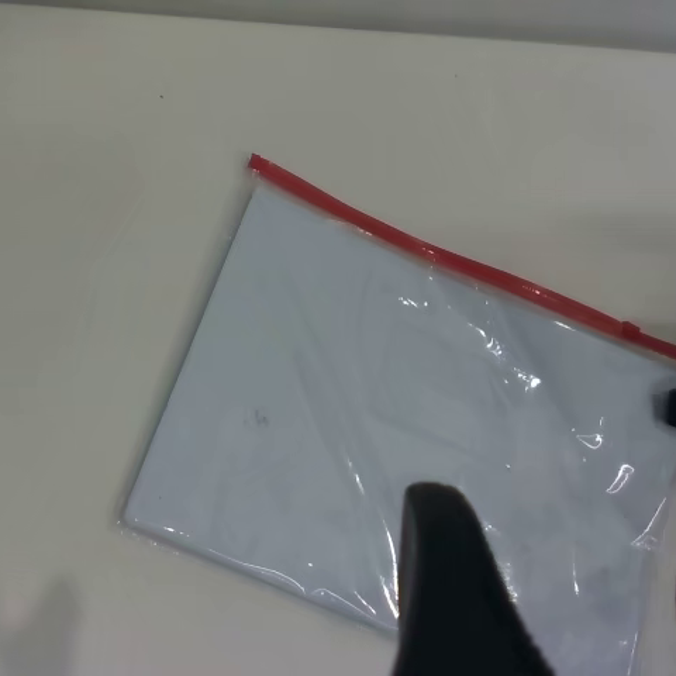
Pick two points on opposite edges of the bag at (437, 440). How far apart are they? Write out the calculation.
Actual size: about 30.3 cm
Edges: (192, 341), (659, 531)
Size in pixels = sqrt((659 - 192)^2 + (531 - 341)^2) = 504 px
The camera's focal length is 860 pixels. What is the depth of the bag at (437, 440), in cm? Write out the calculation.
Distance = focal length * actual size / size in pixels = 860 * 30.3 / 504 = 51.7 cm
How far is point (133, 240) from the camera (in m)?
0.482
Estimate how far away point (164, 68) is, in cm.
52.4
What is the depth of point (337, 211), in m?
0.523
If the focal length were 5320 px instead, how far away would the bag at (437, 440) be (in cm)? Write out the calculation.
Distance = focal length * actual size / size in pixels = 5320 * 30.3 / 504 = 319.8 cm
